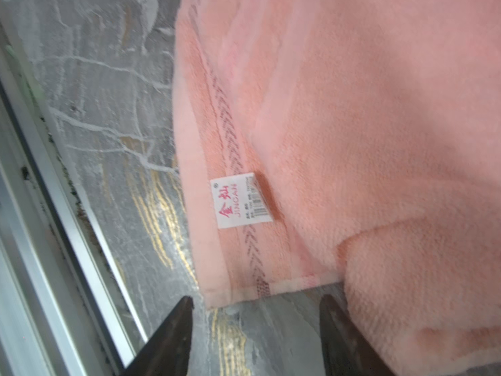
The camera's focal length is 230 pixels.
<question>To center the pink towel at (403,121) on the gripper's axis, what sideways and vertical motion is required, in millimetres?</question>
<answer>right by 75 millimetres, up by 61 millimetres</answer>
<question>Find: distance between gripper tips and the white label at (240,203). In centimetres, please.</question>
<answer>5.7 centimetres</answer>
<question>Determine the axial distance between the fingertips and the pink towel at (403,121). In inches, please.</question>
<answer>2.0 inches</answer>
